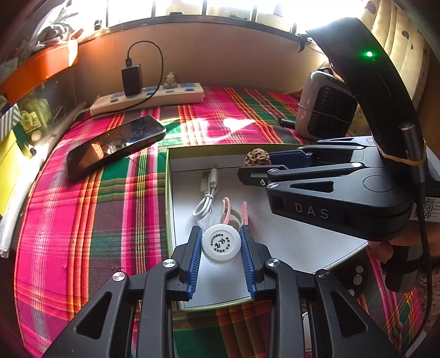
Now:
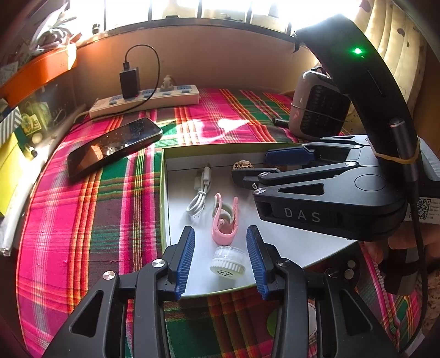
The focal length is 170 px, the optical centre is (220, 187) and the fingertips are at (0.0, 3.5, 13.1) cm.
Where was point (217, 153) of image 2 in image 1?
[223, 153]
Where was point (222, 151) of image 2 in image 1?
[228, 151]
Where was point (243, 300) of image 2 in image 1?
[253, 308]
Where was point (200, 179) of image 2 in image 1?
[207, 182]
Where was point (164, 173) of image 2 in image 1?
[169, 174]
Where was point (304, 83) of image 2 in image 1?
[311, 84]
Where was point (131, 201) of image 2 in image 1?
[133, 204]
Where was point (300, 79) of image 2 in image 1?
[308, 80]
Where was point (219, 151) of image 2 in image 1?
[226, 152]
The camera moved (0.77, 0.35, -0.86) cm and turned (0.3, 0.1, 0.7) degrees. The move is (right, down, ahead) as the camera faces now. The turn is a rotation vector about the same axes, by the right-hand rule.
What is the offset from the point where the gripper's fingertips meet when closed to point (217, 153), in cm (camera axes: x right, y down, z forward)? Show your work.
Same point in image 1: (223, 153)
Lens distortion: small
With the camera's turn undone = (223, 153) rotated by (-0.3, -0.1, -0.7) degrees = (222, 154)
Shift in x = 222 − 217 = 5 px, too small to triangulate
Estimated depth ≈ 19.3 cm
Right of the camera = (x − centre x) × depth ÷ focal length = (217 − 220) × 19.3 ÷ 170 = -0.3 cm
Down from the camera = (y − centre y) × depth ÷ focal length = (153 − 187) × 19.3 ÷ 170 = -3.9 cm
Offset = (right, down, depth) − fingertips = (-0.3, -3.9, 19.3) − (0.0, 3.5, 13.1) = (-0.3, -7.4, 6.2) cm
Between the fingers? no
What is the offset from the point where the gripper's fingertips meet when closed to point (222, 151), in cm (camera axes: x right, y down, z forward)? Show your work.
Same point in image 1: (228, 151)
Lens distortion: small
With the camera's turn undone = (228, 151) rotated by (-0.3, -0.1, -0.7) degrees = (227, 152)
Shift in x = 227 − 222 = 5 px, too small to triangulate
Estimated depth ≈ 19.3 cm
Right of the camera = (x − centre x) × depth ÷ focal length = (222 − 220) × 19.3 ÷ 170 = 0.2 cm
Down from the camera = (y − centre y) × depth ÷ focal length = (151 − 187) × 19.3 ÷ 170 = -4.1 cm
Offset = (right, down, depth) − fingertips = (0.2, -4.1, 19.3) − (0.0, 3.5, 13.1) = (0.2, -7.6, 6.2) cm
Between the fingers? no
